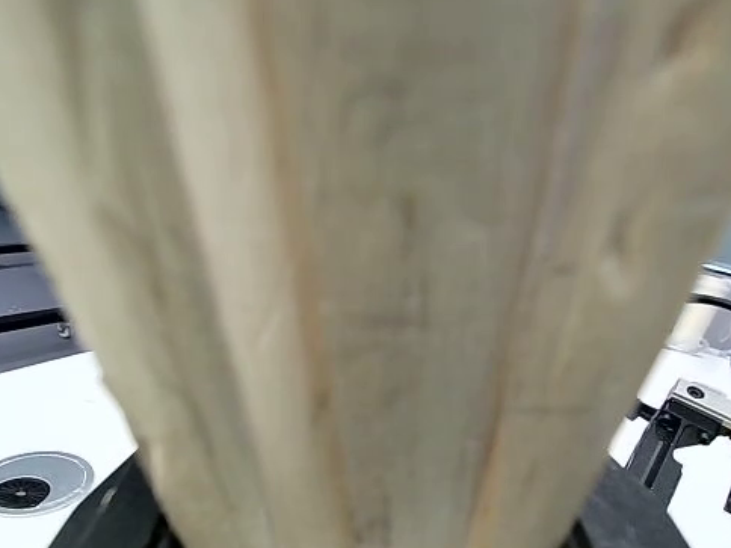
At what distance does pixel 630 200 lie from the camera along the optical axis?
7.0 centimetres

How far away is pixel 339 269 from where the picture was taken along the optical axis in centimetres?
7.2

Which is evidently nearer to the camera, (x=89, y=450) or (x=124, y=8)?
(x=124, y=8)

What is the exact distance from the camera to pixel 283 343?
0.246 ft

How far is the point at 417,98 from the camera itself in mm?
50

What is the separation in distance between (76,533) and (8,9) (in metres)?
0.072

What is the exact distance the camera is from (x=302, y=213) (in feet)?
0.223

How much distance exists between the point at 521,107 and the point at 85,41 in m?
0.058

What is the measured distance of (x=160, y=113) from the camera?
0.223 feet

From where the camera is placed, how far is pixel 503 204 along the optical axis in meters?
0.069

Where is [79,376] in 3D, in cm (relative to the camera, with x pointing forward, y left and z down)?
(39.3, 24.3, 8.8)

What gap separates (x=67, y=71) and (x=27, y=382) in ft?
1.297

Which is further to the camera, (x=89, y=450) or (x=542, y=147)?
(x=89, y=450)

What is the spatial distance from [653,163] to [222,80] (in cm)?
6.2

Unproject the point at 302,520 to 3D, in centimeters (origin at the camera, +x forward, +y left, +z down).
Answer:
(6.1, 0.9, 3.5)

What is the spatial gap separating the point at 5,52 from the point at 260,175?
3.8 centimetres

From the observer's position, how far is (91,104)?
0.067m

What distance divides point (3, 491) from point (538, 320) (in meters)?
0.320

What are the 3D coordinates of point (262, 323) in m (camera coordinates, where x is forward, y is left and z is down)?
(0.075, 0.017, 0.008)

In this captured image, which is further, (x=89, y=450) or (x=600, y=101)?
(x=89, y=450)

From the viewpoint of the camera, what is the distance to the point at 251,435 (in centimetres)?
6.3
